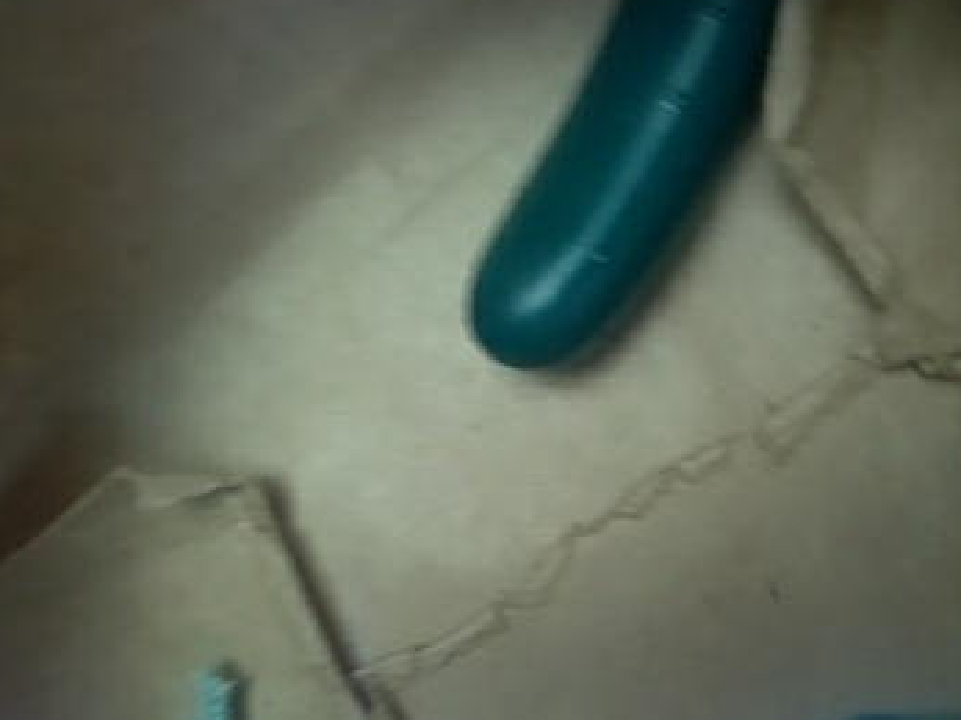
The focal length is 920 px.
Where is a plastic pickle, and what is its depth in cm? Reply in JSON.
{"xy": [635, 131], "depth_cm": 12.5}
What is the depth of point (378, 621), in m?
0.15
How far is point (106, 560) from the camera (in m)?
0.16
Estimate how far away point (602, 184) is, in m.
0.13
